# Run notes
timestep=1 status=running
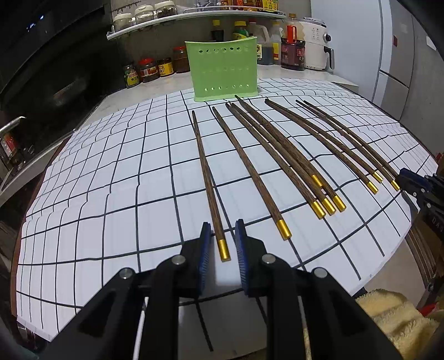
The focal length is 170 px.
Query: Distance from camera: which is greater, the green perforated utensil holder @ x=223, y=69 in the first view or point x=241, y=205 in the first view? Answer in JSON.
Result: {"answer": "green perforated utensil holder @ x=223, y=69 in the first view"}
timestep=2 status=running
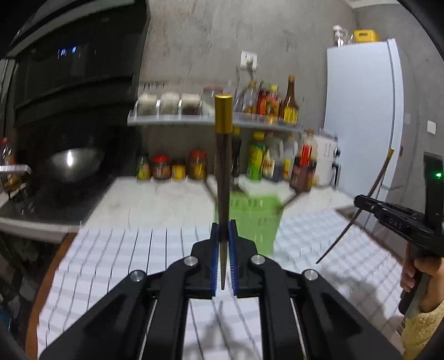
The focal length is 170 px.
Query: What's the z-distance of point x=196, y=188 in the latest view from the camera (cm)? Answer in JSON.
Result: {"answer_cm": 71.4}
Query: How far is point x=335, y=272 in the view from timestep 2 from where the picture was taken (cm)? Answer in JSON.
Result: {"answer_cm": 30.3}
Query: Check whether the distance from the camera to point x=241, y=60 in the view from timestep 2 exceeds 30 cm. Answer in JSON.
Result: {"answer": true}
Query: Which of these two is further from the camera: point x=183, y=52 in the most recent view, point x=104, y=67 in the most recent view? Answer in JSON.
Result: {"answer": "point x=183, y=52 in the most recent view"}
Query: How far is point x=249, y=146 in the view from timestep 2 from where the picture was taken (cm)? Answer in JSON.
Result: {"answer_cm": 83.9}
